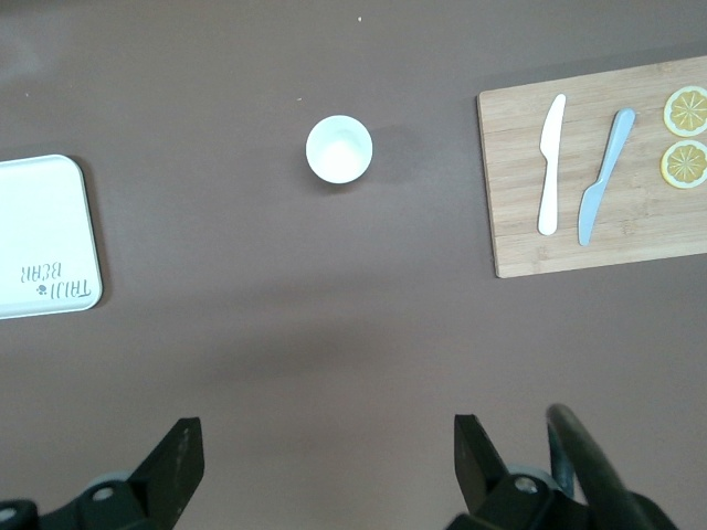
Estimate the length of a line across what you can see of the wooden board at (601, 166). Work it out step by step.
True size ≈ 23.8 cm
Edges: (590, 75), (613, 263)
Apparent size = sqrt((613 - 590)^2 + (263 - 75)^2) = 189 px
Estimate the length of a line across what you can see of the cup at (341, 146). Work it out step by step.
True size ≈ 7.8 cm
Edges: (315, 173), (363, 125)
Apparent size = sqrt((363 - 315)^2 + (173 - 125)^2) = 68 px
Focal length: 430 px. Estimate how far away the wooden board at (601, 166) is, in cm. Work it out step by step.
Depth = focal length * true size / apparent size = 430 * 23.8 / 189 = 54.1 cm
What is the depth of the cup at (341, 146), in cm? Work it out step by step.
Depth = focal length * true size / apparent size = 430 * 7.8 / 68 = 49.3 cm
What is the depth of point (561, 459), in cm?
11.2
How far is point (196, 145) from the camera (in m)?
0.58
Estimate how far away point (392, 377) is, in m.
0.59
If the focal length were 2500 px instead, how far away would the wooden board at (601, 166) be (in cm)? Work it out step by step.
Depth = focal length * true size / apparent size = 2500 * 23.8 / 189 = 314.8 cm
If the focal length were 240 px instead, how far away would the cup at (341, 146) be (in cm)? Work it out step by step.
Depth = focal length * true size / apparent size = 240 * 7.8 / 68 = 27.5 cm
